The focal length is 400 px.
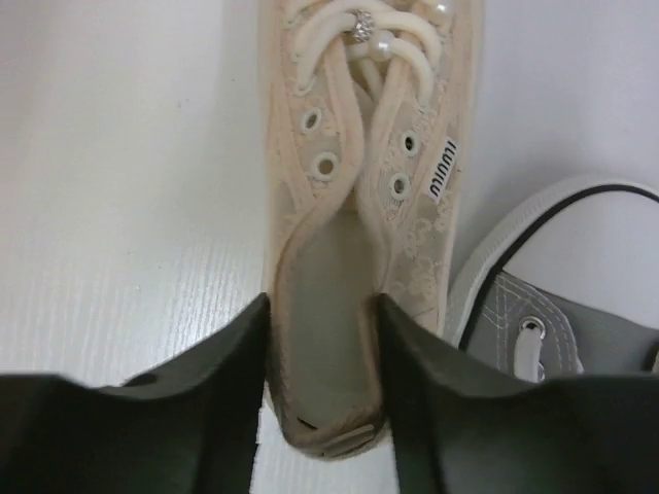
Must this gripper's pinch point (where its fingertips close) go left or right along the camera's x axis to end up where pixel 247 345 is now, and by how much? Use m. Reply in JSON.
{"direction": "left", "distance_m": 0.019}

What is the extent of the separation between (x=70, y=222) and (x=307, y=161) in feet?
0.46

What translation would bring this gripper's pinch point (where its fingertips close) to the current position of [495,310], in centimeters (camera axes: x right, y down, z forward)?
(7.0, 0.5, 1.4)

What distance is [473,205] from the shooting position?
192 millimetres

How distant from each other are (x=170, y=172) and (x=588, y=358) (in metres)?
0.19

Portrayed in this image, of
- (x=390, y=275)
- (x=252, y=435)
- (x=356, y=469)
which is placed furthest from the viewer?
(x=356, y=469)

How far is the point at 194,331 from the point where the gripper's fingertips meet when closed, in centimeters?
8.0

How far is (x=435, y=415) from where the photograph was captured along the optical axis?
7.0 cm

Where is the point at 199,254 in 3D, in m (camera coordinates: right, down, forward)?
(-0.062, 0.003, 0.195)

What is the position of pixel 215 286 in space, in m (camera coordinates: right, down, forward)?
(-0.054, 0.019, 0.195)

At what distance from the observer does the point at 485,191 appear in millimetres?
192

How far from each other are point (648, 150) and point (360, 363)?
0.578 feet

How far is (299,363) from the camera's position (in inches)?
4.95

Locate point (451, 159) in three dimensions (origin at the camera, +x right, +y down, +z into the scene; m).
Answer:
(0.044, -0.032, 0.144)

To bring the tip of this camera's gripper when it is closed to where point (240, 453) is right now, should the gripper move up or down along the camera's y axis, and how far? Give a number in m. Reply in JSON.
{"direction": "down", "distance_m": 0.029}

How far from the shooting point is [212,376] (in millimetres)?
77

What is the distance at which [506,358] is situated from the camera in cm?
15.4

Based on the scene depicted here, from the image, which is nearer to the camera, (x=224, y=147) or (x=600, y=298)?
(x=600, y=298)

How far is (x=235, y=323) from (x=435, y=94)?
0.10m

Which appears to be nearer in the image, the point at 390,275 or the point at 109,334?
the point at 390,275

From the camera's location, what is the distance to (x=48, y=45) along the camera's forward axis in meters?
0.20

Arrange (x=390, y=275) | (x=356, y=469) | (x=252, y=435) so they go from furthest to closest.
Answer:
1. (x=356, y=469)
2. (x=390, y=275)
3. (x=252, y=435)

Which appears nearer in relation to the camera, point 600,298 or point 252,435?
point 252,435

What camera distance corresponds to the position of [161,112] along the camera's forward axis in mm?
195

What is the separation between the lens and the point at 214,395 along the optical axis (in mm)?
77

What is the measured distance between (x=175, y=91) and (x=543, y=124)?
17.8cm

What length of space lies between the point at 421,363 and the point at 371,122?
7.8 centimetres
